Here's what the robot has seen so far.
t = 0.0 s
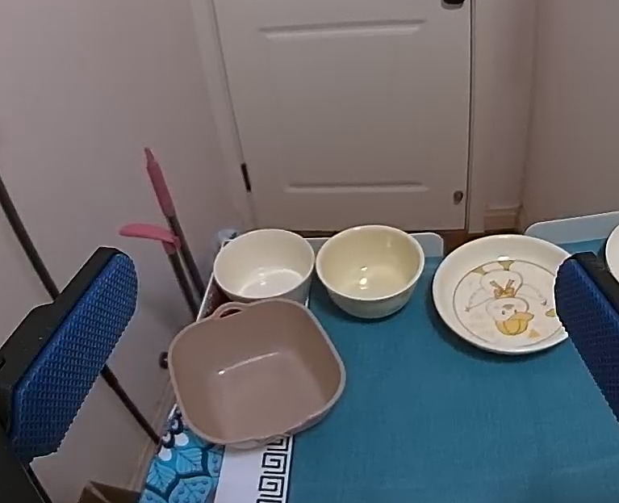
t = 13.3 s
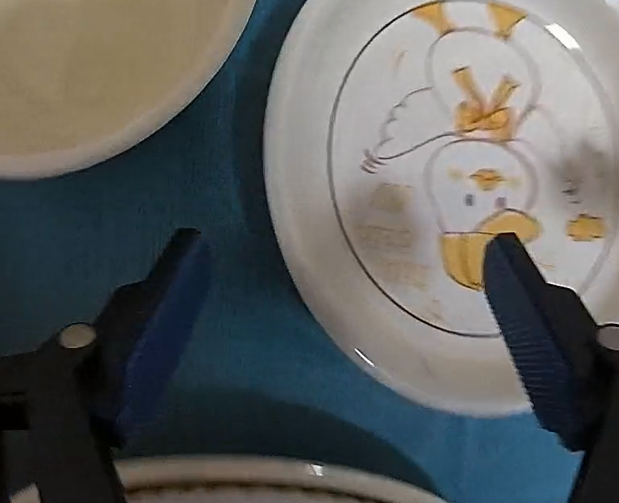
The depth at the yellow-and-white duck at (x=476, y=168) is 17.5 centimeters.
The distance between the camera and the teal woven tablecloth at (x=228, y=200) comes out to 16.5 centimeters.
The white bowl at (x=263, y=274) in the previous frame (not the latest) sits 62.3 centimeters from the camera.
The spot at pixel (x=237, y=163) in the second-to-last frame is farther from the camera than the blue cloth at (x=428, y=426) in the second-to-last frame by 124.3 centimeters.
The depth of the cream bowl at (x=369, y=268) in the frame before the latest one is 61.2 centimeters.
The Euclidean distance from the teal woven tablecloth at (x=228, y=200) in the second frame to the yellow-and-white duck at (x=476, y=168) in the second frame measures 9.2 centimeters.
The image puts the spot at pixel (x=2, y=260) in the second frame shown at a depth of 14.6 centimeters.
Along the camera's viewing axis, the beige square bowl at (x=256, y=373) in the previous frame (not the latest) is 53.6 centimeters out.
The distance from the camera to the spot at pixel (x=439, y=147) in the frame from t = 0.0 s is 154.6 centimeters.
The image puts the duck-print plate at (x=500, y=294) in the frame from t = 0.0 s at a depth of 55.2 centimeters.
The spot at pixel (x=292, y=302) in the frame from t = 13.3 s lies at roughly 17.0 centimeters from the camera.
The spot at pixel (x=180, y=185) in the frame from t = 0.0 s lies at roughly 137.7 centimeters from the camera.
